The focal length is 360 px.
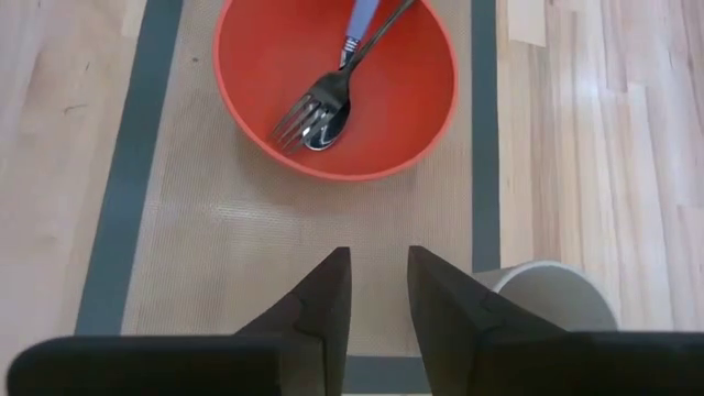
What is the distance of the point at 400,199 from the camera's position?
0.921 ft

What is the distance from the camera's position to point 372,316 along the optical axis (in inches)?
10.18

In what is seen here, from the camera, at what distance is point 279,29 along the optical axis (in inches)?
9.57

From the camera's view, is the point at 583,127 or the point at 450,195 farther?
the point at 583,127

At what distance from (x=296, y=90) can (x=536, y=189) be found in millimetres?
222

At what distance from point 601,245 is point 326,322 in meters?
0.344

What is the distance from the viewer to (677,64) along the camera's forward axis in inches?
15.06

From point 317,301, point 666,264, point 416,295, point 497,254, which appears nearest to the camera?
point 317,301

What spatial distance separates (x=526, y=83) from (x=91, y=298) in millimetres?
387

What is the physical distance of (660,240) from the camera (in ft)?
1.092

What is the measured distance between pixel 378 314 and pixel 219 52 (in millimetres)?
200

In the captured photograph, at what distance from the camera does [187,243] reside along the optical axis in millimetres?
240

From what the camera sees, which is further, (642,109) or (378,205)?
(642,109)

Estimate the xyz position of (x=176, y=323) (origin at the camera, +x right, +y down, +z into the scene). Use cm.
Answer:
(-11.2, 8.1, 22.9)

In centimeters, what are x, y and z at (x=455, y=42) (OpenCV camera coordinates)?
(9.8, -14.3, 32.2)

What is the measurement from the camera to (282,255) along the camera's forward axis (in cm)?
25.2

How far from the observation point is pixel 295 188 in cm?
26.4

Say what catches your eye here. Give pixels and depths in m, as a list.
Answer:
- fork (314, 110): 0.248 m
- blue-handled spoon (361, 22): 0.238 m
